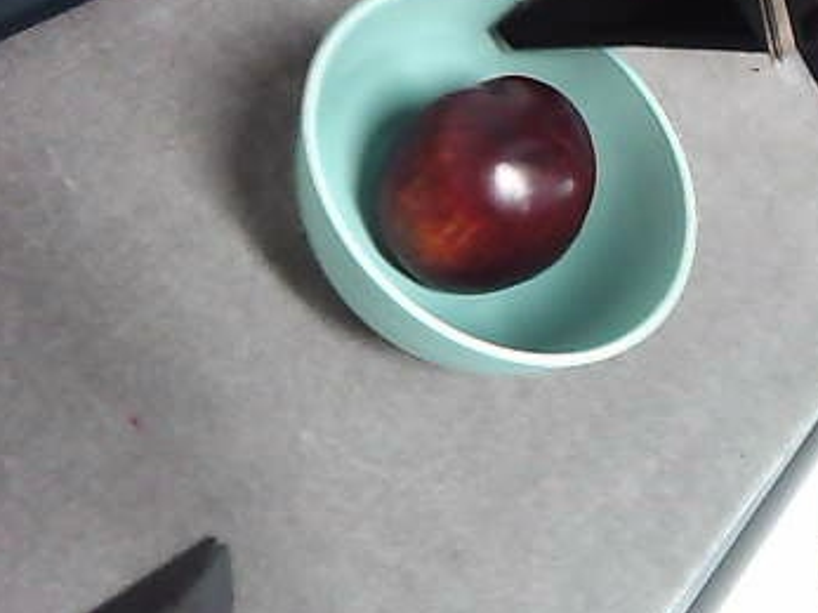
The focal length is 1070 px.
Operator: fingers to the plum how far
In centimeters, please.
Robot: 18.4 centimetres.
